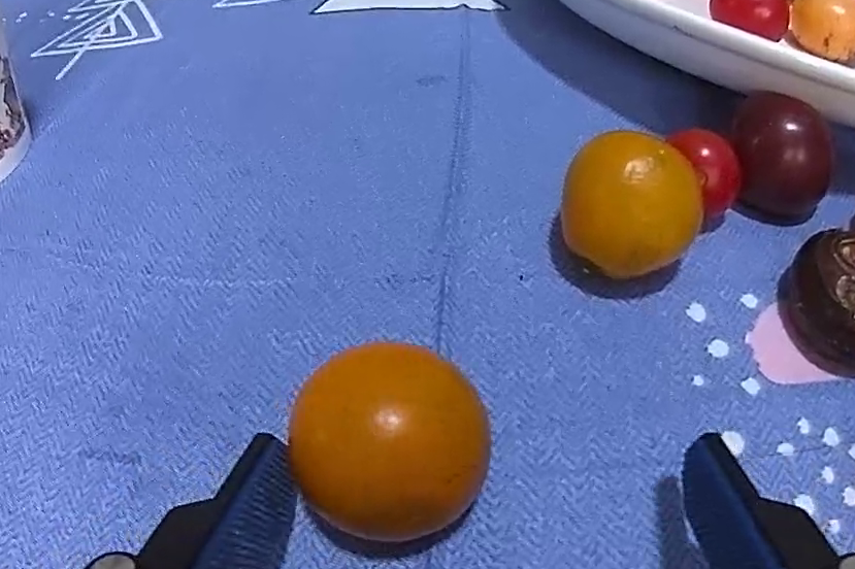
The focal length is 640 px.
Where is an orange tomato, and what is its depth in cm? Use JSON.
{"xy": [389, 441], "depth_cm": 10.1}
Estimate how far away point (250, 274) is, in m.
0.166
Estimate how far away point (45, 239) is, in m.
0.172
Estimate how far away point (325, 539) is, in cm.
11.9
